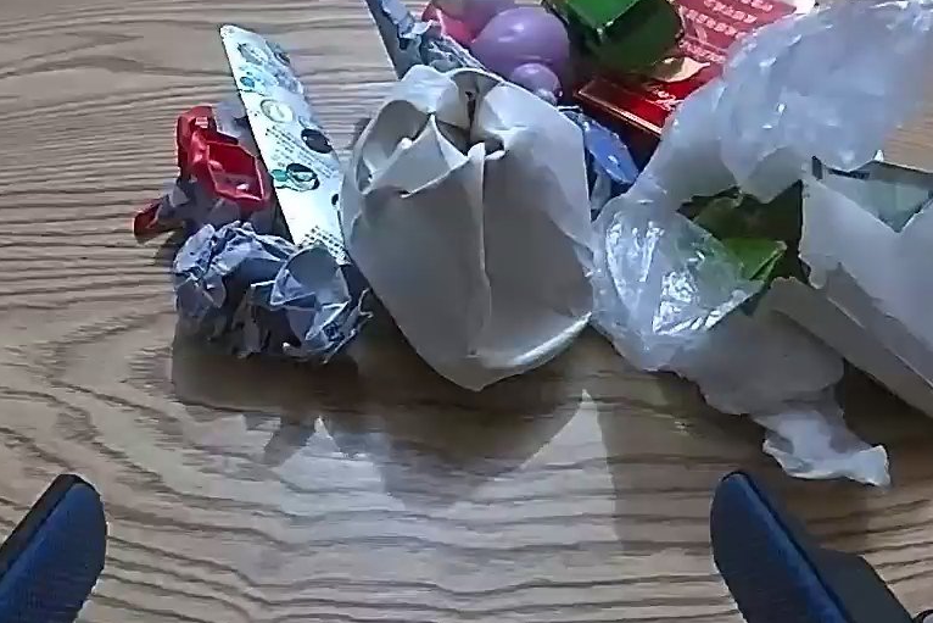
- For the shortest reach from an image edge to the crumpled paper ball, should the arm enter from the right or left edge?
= left
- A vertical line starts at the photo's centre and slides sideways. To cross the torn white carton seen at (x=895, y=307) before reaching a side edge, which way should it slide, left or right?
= right
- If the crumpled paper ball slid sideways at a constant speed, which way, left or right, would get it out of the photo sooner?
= left
